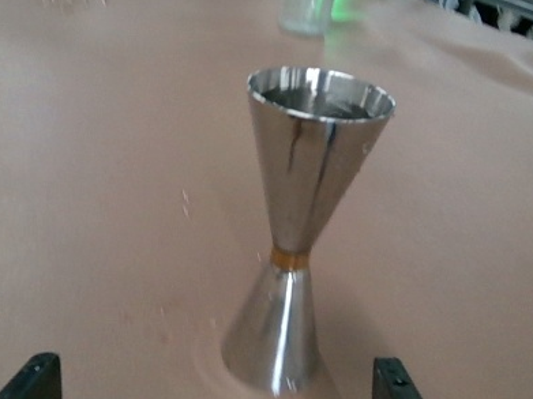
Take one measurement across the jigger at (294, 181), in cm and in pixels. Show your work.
Actual size ≈ 12.3 cm
Opposite edges: (237, 376), (328, 70)
Apparent size = √((328 − 237)² + (376 − 70)²) = 319 px
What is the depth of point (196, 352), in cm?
21.3
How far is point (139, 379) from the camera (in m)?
0.20
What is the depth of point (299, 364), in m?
0.21
